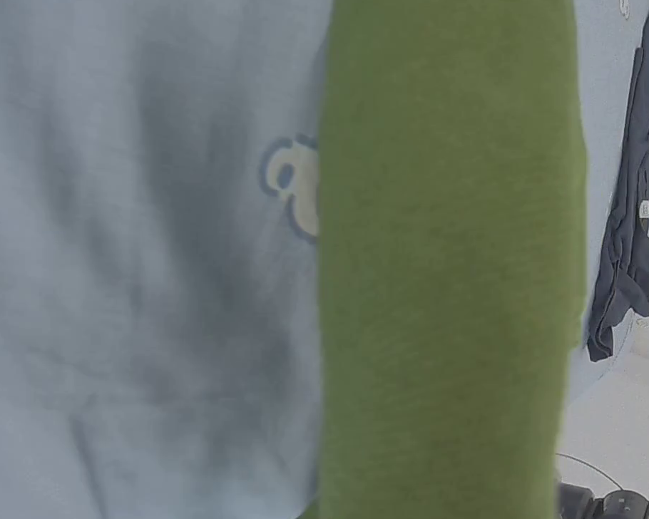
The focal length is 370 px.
The point at [636, 84] and the point at [221, 214]: which one is nearer to the camera? Reply in plain English. Answer: Going with the point at [221, 214].
How far is the point at [279, 483] from the point at [221, 214]? Reply in plain English. Answer: Best guess: 14.2 centimetres.
Give me the depth of the point at [279, 483]. Reply in plain English. Answer: Somewhere near 18.1 centimetres.
Please report the distance between the lens and the point at [610, 222]. Reply in plain English. Answer: It's roughly 37.0 centimetres from the lens.
